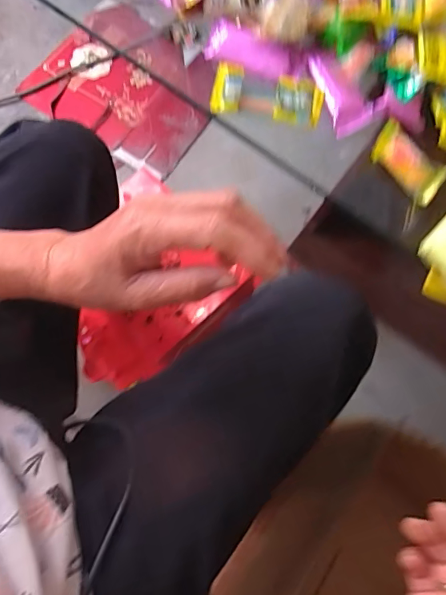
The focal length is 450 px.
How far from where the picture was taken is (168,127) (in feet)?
3.075

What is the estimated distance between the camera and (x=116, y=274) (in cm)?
25.6

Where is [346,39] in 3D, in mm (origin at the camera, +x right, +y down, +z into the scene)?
(110, -231, 396)

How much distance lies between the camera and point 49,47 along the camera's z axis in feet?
3.226

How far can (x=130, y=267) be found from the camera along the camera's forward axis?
25.2cm

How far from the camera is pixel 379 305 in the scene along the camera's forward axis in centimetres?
79.6

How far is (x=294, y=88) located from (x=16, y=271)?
0.287 meters

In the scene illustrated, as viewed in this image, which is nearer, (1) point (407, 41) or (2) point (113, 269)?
(2) point (113, 269)

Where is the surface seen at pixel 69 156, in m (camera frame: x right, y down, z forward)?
(-0.152, -0.140, 0.430)

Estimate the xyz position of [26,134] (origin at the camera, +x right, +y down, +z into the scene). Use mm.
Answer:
(-196, -163, 430)

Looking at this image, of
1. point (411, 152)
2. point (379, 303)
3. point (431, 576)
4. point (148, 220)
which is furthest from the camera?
point (379, 303)

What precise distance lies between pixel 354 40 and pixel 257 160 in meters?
0.562

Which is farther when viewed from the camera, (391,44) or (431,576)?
(391,44)

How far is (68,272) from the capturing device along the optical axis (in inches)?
10.58

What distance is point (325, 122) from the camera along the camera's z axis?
1.337 ft

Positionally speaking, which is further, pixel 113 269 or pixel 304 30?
pixel 304 30

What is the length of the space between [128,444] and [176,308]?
274mm

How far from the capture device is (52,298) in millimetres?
283

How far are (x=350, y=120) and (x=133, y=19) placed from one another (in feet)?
2.772

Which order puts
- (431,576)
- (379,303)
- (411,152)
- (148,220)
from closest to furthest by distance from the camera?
(148,220) < (431,576) < (411,152) < (379,303)

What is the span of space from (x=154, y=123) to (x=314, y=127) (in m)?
0.616

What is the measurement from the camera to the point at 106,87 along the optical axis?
3.189ft

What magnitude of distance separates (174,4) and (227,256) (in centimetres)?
30.6
